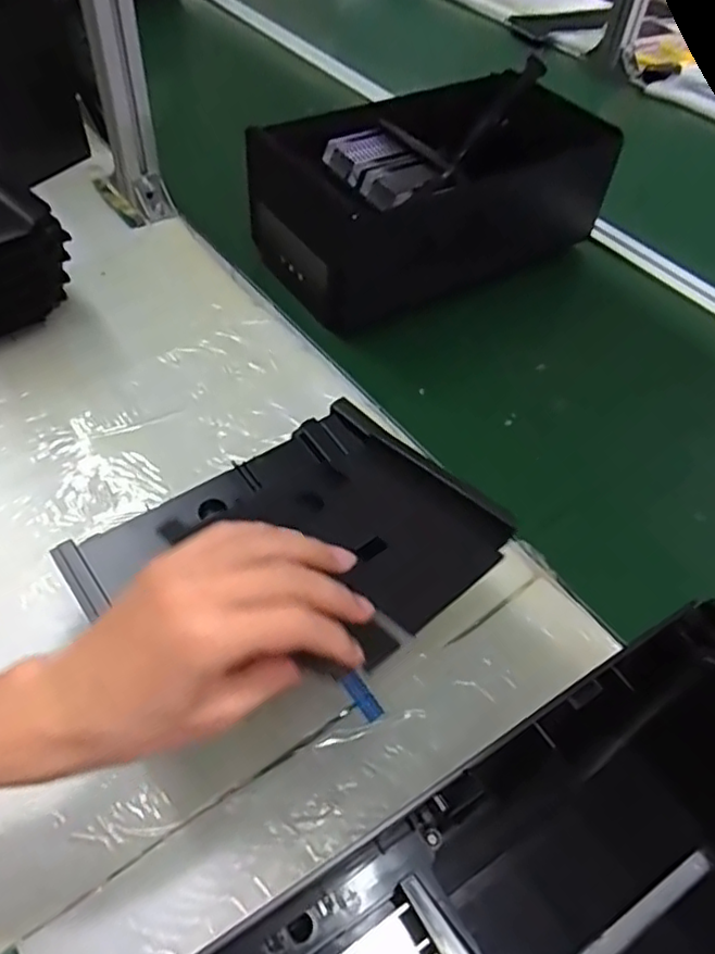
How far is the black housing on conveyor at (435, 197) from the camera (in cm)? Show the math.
Opposite edges: (251, 237), (623, 142)
Actual size ≈ 41.6 cm
Apparent size = √((623 − 251)² + (237 − 142)²) = 384 px
Focal length ≈ 680 px
Depth = focal length × actual size ÷ apparent size = 680 × 41.6 ÷ 384 = 73.7 cm
